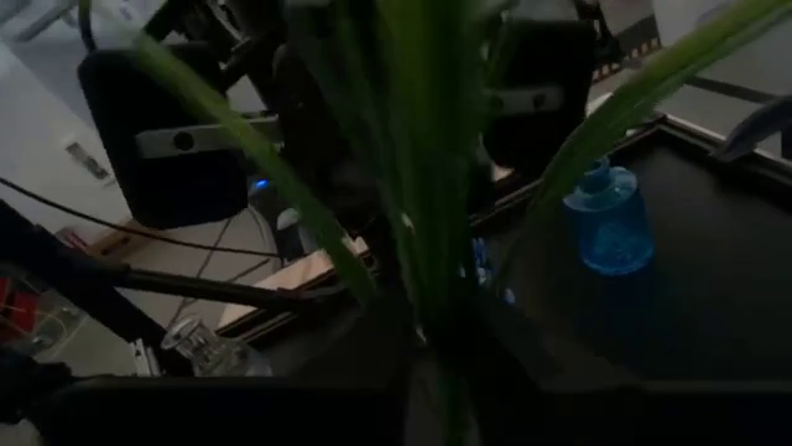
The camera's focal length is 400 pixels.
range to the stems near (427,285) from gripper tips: 16 mm
